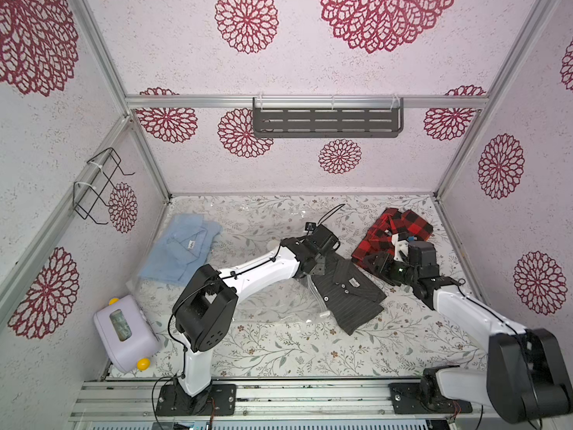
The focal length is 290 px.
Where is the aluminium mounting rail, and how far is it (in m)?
(281, 402), 0.766 m
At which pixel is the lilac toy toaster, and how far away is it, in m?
(128, 339), 0.763 m
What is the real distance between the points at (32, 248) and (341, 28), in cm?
92.9
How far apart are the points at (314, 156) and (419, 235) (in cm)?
49.7
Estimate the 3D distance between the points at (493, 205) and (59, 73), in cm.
130.5
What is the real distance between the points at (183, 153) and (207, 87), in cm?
29.0
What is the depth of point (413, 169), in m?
1.191
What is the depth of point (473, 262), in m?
1.082
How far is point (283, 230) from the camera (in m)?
1.121
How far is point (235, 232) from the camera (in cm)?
111.6
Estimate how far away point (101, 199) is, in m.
0.797
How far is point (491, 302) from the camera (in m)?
0.978
